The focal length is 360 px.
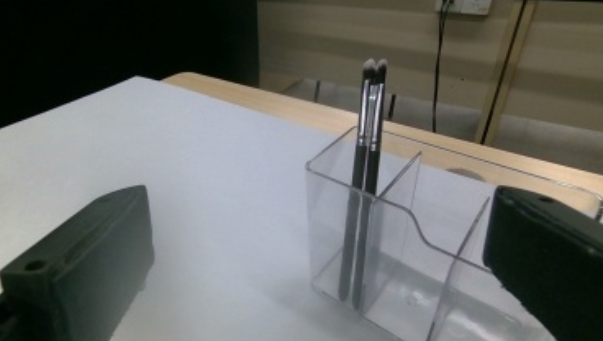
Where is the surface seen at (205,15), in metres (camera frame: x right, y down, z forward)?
(-0.305, -0.491, 1.118)

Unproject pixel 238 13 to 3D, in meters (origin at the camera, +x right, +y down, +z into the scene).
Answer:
(-0.221, -0.547, 1.238)

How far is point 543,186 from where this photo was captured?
17.9cm

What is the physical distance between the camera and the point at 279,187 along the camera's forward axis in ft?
1.125

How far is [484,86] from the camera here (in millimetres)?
1319

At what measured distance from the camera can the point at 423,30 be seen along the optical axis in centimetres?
131.4

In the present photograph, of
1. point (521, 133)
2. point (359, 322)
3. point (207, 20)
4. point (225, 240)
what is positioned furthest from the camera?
point (521, 133)

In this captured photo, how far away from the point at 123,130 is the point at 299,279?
0.329 m

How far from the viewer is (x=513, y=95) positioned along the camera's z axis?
129.1cm

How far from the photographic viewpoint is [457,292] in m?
0.168

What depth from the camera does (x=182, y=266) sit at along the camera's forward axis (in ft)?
0.873

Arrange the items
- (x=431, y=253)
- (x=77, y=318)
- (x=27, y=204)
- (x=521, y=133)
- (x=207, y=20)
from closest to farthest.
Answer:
(x=77, y=318), (x=431, y=253), (x=27, y=204), (x=207, y=20), (x=521, y=133)

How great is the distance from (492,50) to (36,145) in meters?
1.332

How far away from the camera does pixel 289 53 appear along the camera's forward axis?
1.677 meters

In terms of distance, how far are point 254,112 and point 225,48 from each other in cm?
86.5

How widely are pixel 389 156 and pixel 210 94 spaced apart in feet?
1.445

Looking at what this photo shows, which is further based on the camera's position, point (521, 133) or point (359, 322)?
point (521, 133)

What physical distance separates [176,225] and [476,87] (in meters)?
1.324

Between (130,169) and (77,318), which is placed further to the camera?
(130,169)

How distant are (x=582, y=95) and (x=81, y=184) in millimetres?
1420

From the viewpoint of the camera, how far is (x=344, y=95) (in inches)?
81.89

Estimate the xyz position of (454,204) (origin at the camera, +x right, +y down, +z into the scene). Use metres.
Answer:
(0.087, 0.019, 0.207)

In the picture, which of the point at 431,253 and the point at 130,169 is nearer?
the point at 431,253
